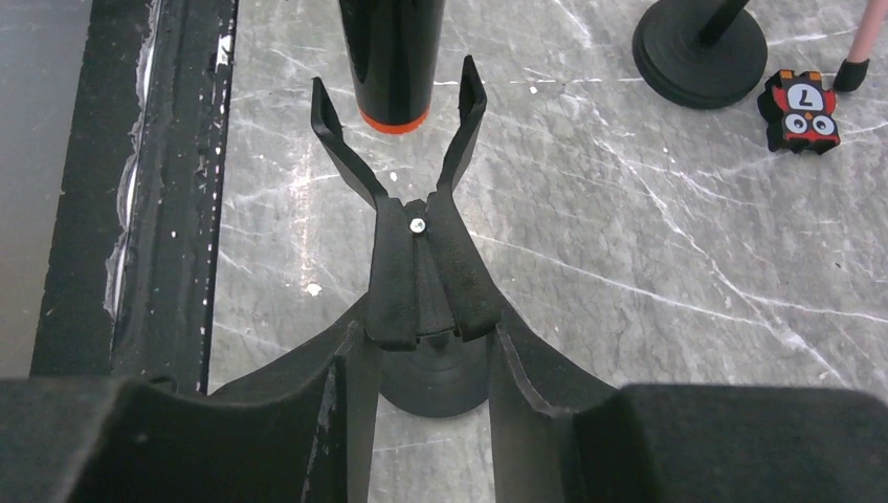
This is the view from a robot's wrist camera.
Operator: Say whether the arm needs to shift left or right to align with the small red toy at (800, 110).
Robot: right
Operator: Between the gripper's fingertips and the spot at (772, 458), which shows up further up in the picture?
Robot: the gripper's fingertips
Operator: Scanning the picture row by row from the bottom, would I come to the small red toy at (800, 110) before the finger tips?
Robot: no
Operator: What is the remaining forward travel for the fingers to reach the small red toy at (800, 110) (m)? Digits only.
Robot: 0.249
